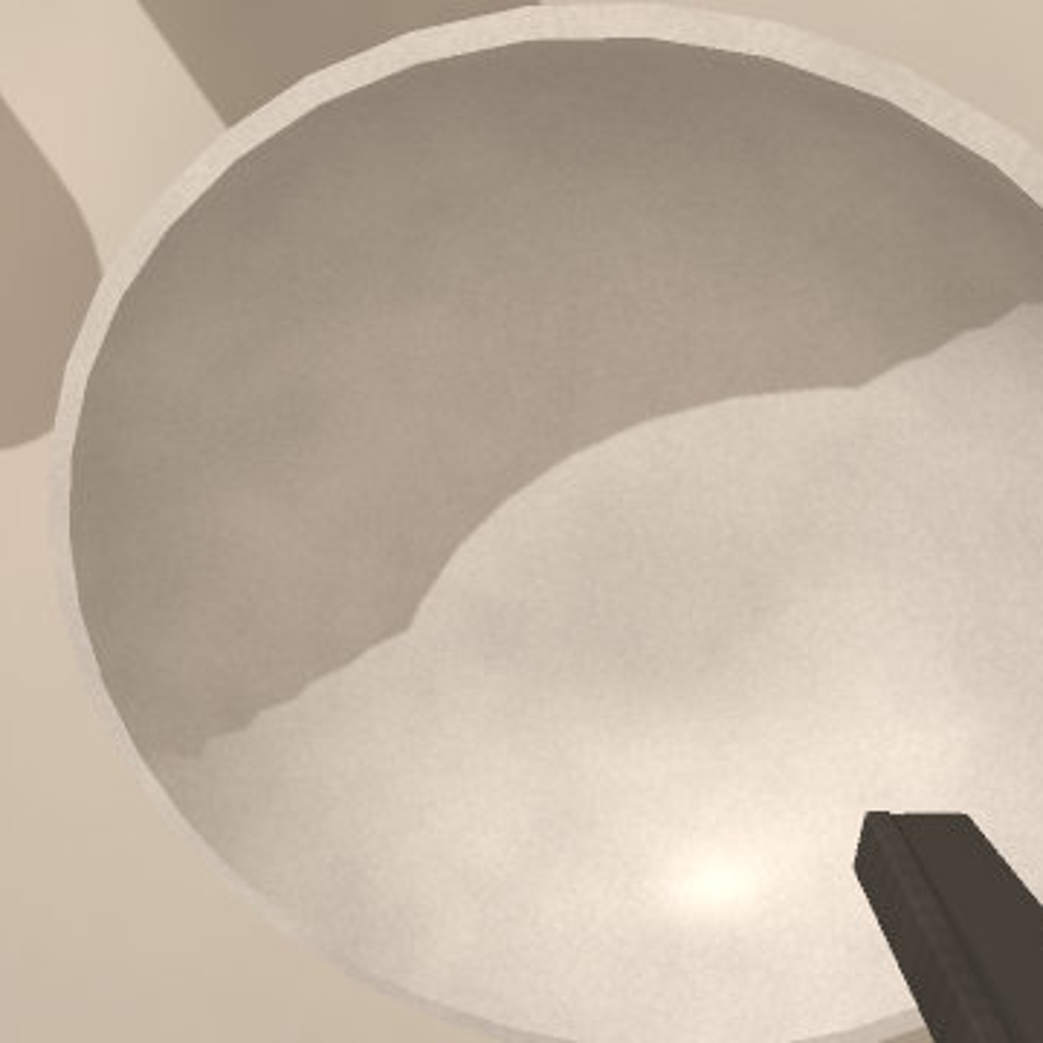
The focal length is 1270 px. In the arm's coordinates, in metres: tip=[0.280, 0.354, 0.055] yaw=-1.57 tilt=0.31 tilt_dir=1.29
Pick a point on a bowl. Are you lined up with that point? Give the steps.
Bowl: pixel (641, 520)
Going straight down, the gripper lands at: (518, 525)
Offset right in the image ≈ 0.017 m
Offset up in the image ≈ 0.003 m
Image right, in the arm's axes = (cos(yaw), sin(yaw)) = (cos(-1.57), sin(-1.57)) = (0.001, -1.000)
Image up, in the arm's axes = (-sin(yaw), cos(yaw)) = (1.000, 0.001)
Move = offset right · image right + offset up · image up = 0.017 · (0.001, -1.000) + 0.003 · (1.000, 0.001) = (0.003, -0.017) m
New position = tip + move = (0.280, 0.354) + (0.003, -0.017) = (0.283, 0.337) m
Length of the move = √(0.003² + (-0.017)²) = 0.017 m
Lined up (within 0.02 m)? 0.017 < 0.02, so yes
